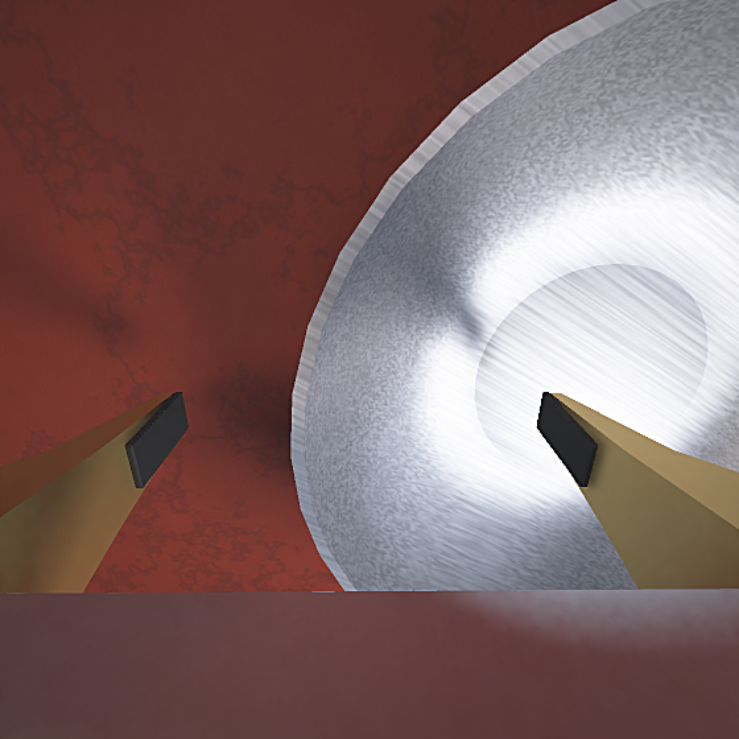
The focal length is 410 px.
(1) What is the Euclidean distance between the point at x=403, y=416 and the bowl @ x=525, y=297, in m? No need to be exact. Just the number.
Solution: 0.05
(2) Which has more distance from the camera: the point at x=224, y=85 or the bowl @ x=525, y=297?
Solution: bowl @ x=525, y=297
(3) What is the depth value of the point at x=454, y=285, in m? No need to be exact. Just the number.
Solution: 0.12
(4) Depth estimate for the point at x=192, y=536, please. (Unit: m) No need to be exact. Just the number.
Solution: 0.17
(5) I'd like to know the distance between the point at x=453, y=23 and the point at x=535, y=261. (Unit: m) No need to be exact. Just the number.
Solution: 0.07
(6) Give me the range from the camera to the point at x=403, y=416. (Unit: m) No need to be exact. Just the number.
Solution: 0.14
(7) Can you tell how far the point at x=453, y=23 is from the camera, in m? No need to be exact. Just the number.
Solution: 0.10
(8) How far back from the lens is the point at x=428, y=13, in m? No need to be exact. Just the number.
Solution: 0.10
